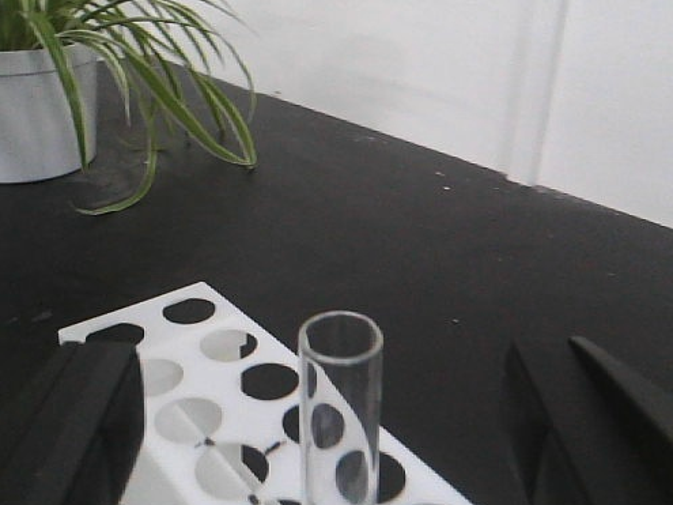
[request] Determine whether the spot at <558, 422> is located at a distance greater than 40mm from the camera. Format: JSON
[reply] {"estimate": true}
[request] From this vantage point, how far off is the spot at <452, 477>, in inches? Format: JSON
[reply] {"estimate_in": 14}
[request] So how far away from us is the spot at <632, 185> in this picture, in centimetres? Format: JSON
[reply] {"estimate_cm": 64}
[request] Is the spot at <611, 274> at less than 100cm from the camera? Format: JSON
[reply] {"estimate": true}
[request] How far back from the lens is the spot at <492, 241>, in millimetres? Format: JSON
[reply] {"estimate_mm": 587}
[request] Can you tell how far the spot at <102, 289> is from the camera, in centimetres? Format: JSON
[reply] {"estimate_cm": 49}
